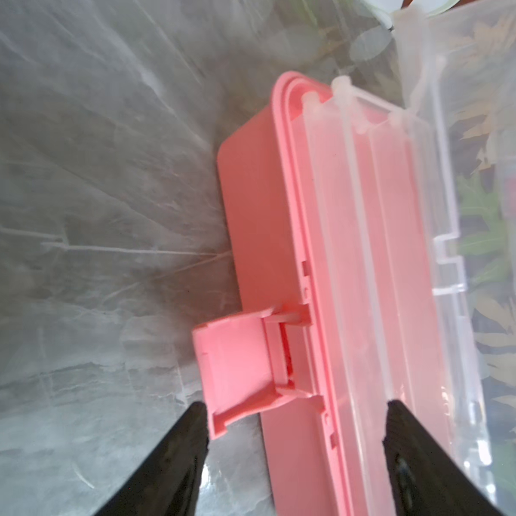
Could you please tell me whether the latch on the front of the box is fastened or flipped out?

Flipped out

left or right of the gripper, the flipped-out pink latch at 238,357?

left

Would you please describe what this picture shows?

A pink plastic box with a clear lid and a front latch sits on a grey marbled surface, with two dark gripper fingers at the bottom of the view.

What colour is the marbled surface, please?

Grey

